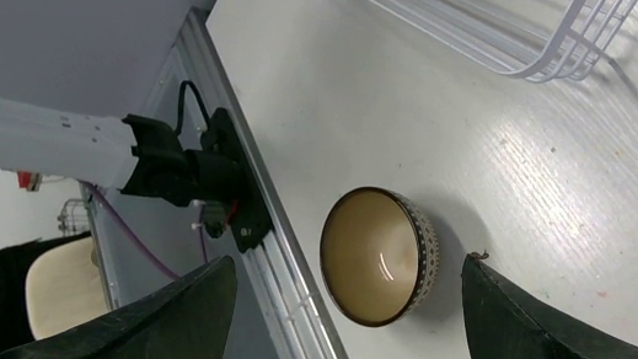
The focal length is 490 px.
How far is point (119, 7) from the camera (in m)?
0.69
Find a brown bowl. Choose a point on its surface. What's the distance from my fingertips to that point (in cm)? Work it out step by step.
Where the fingertips would meet: pixel (345, 269), depth ~ 14.9 cm
Brown bowl: pixel (380, 242), depth ~ 43.9 cm
Ahead = object depth - fingertip depth = 43.9 - 14.9 = 29.0 cm
Right of the fingertips ~ 2.1 cm
Down from the fingertips ~ 1.2 cm
Distance = sqrt(ahead**2 + right**2 + down**2) = sqrt(29.0**2 + 2.1**2 + 1.2**2) = 29.1 cm
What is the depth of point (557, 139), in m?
0.34
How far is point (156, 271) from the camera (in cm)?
81.8
